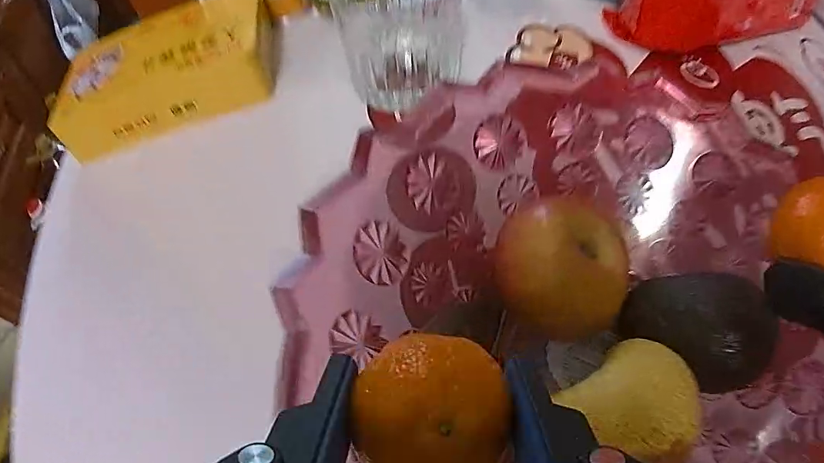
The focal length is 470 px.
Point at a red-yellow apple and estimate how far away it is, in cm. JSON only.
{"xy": [561, 258], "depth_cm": 18.7}
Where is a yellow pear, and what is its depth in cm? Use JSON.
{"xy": [638, 403], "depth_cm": 14.9}
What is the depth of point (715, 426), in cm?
18.8
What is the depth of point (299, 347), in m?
0.173
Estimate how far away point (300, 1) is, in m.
0.355
